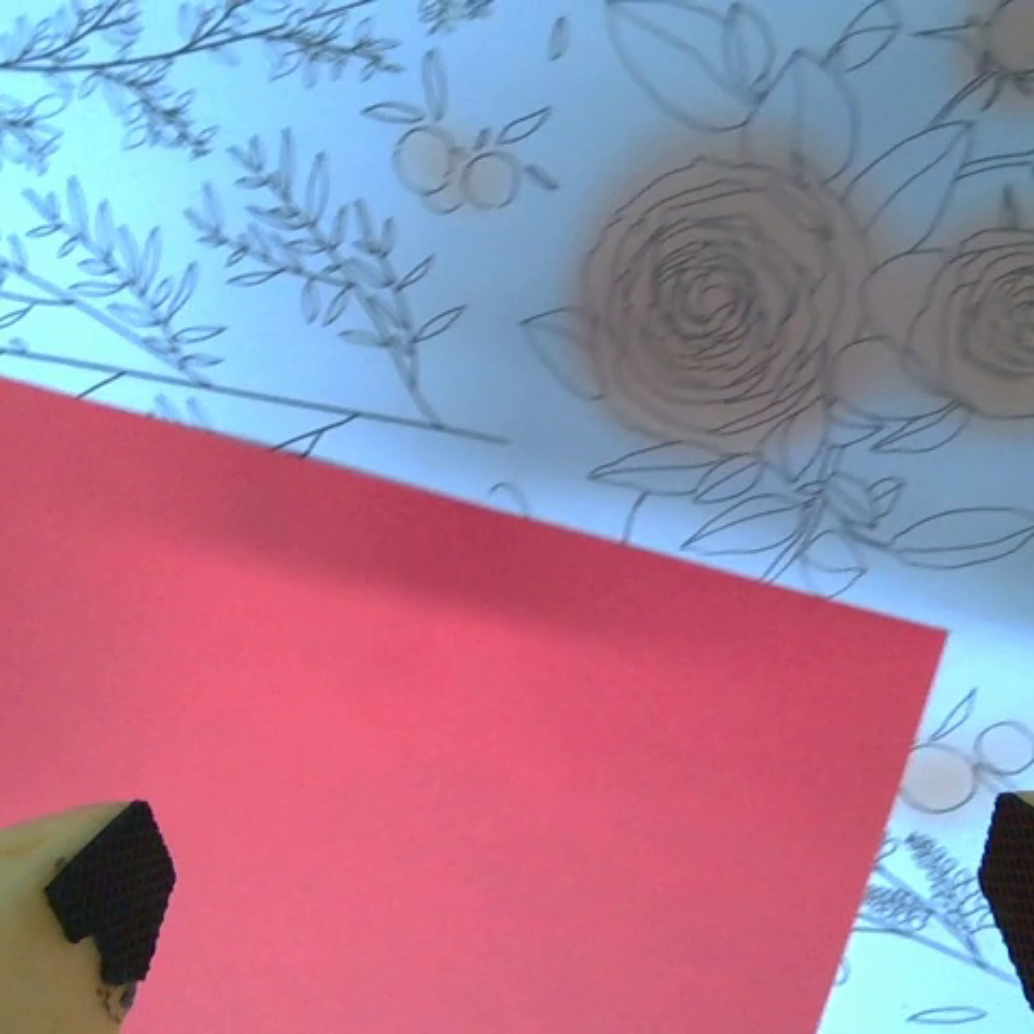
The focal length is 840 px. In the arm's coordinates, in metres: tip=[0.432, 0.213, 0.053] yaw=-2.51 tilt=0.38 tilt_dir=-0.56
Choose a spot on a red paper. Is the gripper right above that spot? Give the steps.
Red paper: pixel (481, 770)
Where the gripper would land: (609, 724)
Gap right in the picture ≈ -0.021 m
Gap up in the picture ≈ -0.008 m
Picture right, in the arm's axes = (cos(yaw), sin(yaw)) = (cos(-2.51), sin(-2.51)) = (-0.807, -0.590)
Picture up, in the arm's axes = (-sin(yaw), cos(yaw)) = (0.590, -0.807)
Move = gap right × picture right + gap up × picture up = -0.021 × (-0.807, -0.590) + (-0.008) × (0.590, -0.807) = (0.012, 0.019) m
New position = tip + move = (0.432, 0.213) + (0.012, 0.019) = (0.444, 0.232) m
Distance to move = √(0.012² + 0.019²) = 0.022 m
Lined up (within 0.02 m)? 0.022 ≥ 0.02, so no
